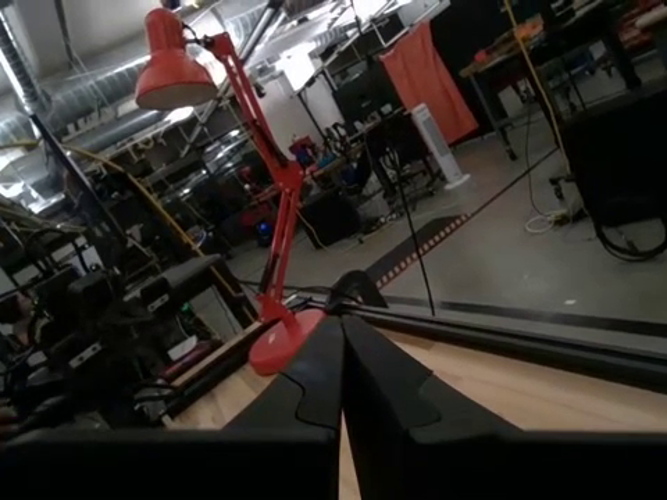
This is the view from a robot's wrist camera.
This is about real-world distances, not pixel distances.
distance the spot at pixel (x=213, y=165) to the spot at pixel (x=193, y=52):
442 cm
range to the spot at pixel (x=345, y=446):
43 cm
d(the spot at pixel (x=191, y=129), the spot at pixel (x=352, y=253)):
237 cm
the spot at pixel (x=393, y=96) camera depth:
461 cm
sensor-to-spot at pixel (x=193, y=52) distance:
74 cm
measured depth of the spot at pixel (x=191, y=129):
494 cm
farther-by the spot at pixel (x=213, y=165) vs the spot at pixel (x=352, y=253):
84 cm
